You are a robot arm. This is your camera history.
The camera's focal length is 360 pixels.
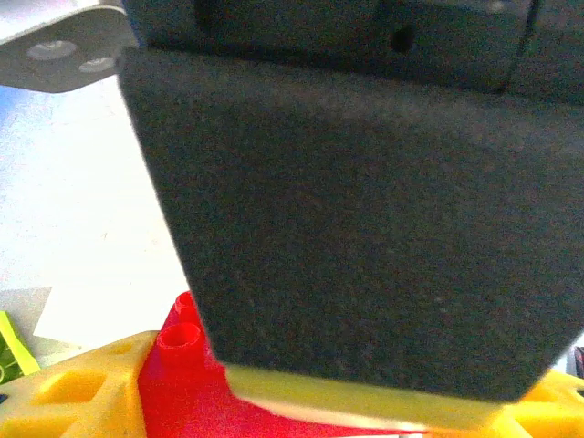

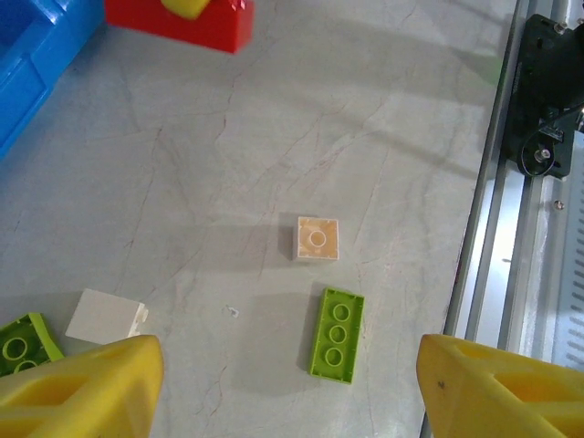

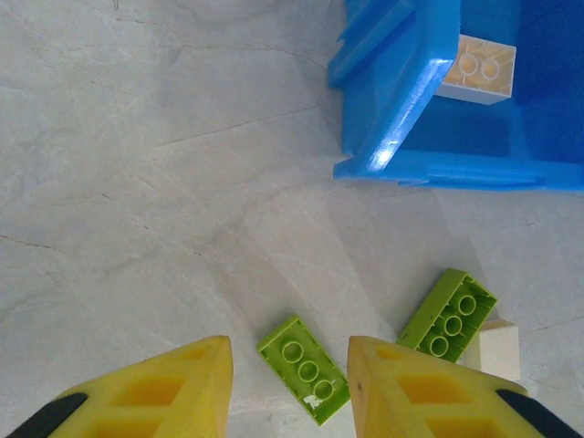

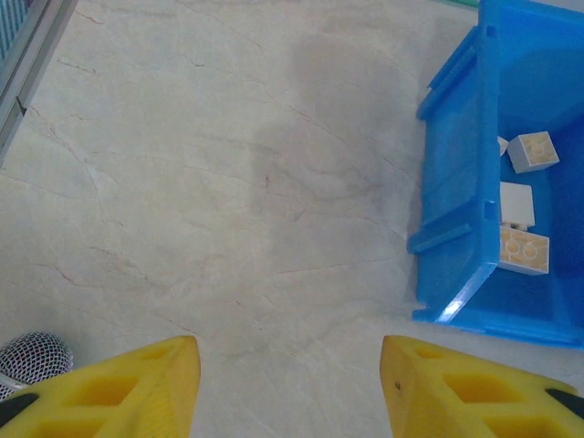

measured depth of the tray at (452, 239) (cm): 24.5
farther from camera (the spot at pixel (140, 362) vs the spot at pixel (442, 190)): spot at pixel (442, 190)
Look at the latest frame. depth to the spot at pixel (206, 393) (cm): 27.0
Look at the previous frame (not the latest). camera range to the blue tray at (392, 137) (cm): 15.1
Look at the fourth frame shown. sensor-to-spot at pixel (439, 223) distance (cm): 26.7
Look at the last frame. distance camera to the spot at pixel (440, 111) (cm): 31.8
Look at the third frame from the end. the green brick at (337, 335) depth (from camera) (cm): 26.5
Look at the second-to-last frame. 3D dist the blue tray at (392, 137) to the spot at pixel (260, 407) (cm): 17.7
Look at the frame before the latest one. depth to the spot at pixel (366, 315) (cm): 23.5
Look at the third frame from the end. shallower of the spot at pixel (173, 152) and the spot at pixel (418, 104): spot at pixel (173, 152)
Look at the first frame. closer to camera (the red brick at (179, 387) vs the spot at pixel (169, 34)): spot at pixel (169, 34)
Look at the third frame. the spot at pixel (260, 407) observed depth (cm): 22.1
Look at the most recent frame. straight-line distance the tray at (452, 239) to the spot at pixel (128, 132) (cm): 28.1
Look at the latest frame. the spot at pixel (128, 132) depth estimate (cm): 31.9
